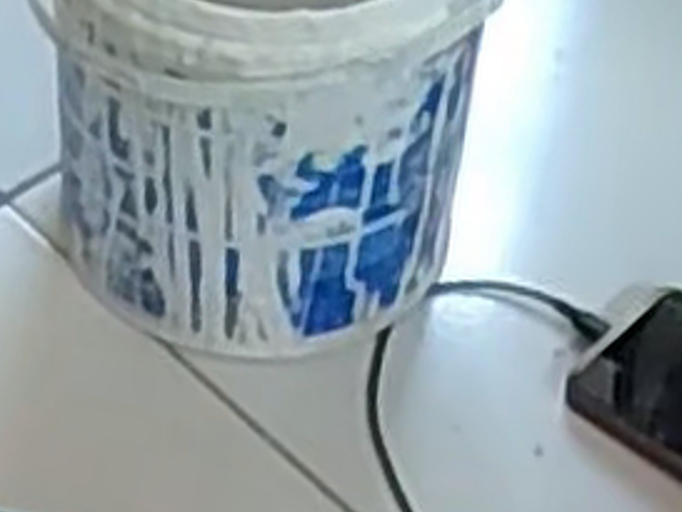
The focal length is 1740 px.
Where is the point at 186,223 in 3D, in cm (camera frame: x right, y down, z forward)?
(-6.2, -1.3, 70.2)

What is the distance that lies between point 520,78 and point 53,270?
0.889ft

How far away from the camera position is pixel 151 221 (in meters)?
0.710

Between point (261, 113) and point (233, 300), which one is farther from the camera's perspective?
point (233, 300)

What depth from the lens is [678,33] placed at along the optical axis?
0.933 metres

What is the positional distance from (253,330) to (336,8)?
0.173 meters

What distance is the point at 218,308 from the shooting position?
0.735 m

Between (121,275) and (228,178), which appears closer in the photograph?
(228,178)

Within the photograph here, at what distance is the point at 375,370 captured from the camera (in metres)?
0.754

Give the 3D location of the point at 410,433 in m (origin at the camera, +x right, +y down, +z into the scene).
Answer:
(0.029, 0.075, 0.747)

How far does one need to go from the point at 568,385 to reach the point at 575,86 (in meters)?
0.211

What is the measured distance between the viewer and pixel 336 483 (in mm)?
727

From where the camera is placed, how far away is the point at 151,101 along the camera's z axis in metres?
0.646

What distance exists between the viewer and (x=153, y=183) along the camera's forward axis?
69.2cm

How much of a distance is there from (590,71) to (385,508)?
11.78 inches

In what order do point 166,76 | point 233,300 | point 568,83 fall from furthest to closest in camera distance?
point 568,83, point 233,300, point 166,76

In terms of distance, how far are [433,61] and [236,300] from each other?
140 millimetres

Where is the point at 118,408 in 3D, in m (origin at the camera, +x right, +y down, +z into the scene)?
(-0.097, 0.066, 0.756)

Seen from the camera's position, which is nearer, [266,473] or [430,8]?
[430,8]

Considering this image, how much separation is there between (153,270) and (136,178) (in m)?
0.052

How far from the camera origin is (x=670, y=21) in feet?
3.088

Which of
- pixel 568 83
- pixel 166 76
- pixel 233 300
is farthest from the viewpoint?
pixel 568 83

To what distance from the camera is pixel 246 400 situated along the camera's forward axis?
0.752 metres
